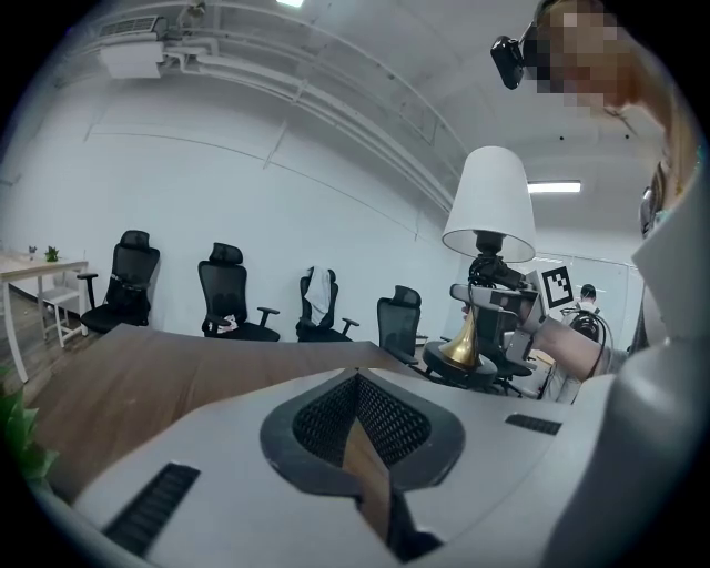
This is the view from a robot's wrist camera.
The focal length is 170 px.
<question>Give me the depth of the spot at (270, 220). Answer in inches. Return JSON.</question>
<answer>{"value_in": 62.5}</answer>
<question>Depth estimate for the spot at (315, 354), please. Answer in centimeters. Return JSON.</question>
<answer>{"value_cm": 68.7}</answer>
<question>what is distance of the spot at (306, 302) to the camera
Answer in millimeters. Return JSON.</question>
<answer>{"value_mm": 1737}</answer>
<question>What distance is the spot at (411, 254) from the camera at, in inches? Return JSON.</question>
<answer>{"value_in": 107.3}</answer>
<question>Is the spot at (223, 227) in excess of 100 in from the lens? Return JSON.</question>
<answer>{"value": false}</answer>
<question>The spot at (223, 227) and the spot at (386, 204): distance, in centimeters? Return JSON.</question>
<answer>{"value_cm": 212.9}</answer>
